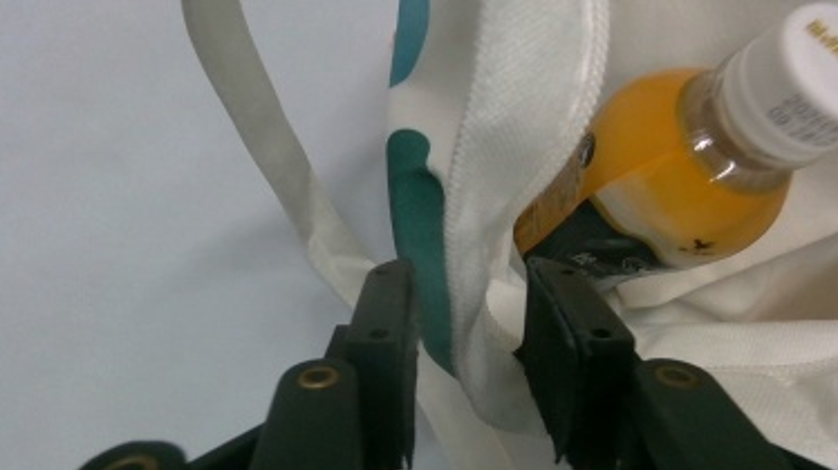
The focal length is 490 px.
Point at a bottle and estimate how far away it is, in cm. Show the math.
Location: (666, 195)
Opposite edges: (641, 79), (775, 221)
Apparent size = √((775 - 641)² + (221 - 79)²) = 195 px
Actual size ≈ 5.5 cm
Depth = focal length · actual size / apparent size = 490 · 5.5 / 195 = 13.8 cm
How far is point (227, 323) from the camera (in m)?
0.222
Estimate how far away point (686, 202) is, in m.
0.127
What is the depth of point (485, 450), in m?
0.222
